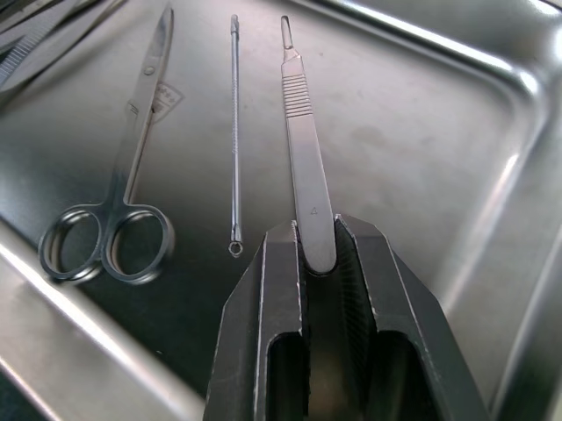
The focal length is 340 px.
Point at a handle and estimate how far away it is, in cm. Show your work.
Position in the image: (135, 212)
Edges: (125, 282), (150, 206)
Apparent size = sqrt((150 - 125)^2 + (282 - 206)^2) = 80 px
Actual size: about 2.7 cm
Depth = focal length * actual size / apparent size = 340 * 2.7 / 80 = 11.5 cm
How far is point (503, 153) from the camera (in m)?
0.121
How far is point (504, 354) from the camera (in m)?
0.094
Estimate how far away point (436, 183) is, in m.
0.121
